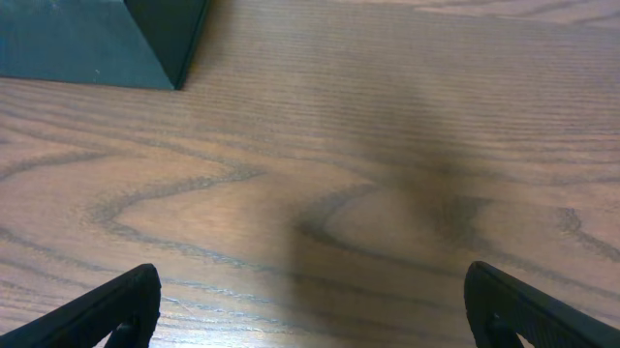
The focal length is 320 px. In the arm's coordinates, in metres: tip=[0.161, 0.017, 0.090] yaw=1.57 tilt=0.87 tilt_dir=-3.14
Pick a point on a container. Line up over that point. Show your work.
Container: at (97, 39)
Spot straight below the gripper: (307, 303)
Gap right in the picture ≈ -0.136 m
Gap up in the picture ≈ 0.154 m
Picture right, in the arm's axes = (cos(yaw), sin(yaw)) = (cos(1.57), sin(1.57)) = (0.001, 1.000)
Picture up, in the arm's axes = (-sin(yaw), cos(yaw)) = (-1.000, 0.001)
Move = gap right × picture right + gap up × picture up = -0.136 × (0.001, 1.000) + 0.154 × (-1.000, 0.001) = (-0.154, -0.136) m
Goal = tip + move = (0.161, 0.017) + (-0.154, -0.136) = (0.007, -0.119) m
Length of the move = √((-0.154)² + (-0.136)²) = 0.205 m
Lined up to begin with (within 0.02 m)? 0.205 ≥ 0.02, so no
